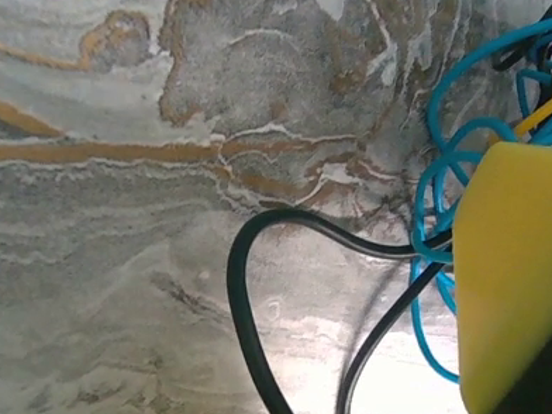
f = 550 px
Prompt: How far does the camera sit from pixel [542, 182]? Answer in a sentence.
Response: The depth is 6.2 cm.

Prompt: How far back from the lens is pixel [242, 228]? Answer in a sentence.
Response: It's roughly 8.9 cm from the lens.

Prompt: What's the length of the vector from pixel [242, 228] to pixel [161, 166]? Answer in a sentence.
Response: It comes to 1.8 cm.

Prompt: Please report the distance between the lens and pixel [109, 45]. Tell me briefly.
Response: Somewhere near 7.0 cm.

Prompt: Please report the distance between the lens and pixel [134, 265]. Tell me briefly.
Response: About 7.7 cm from the camera.

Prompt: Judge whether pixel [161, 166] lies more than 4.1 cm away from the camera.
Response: yes

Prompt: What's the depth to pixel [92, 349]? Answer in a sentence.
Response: The camera is 7.5 cm from pixel [92, 349].

